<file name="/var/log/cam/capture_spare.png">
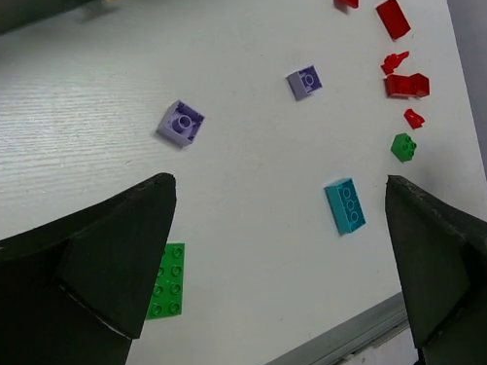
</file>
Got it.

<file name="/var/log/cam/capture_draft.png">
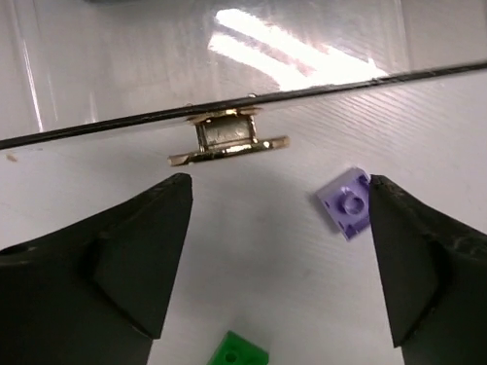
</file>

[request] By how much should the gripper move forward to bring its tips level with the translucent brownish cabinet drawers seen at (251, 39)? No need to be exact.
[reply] 12 cm.
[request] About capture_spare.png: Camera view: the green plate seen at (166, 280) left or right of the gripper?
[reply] Left.
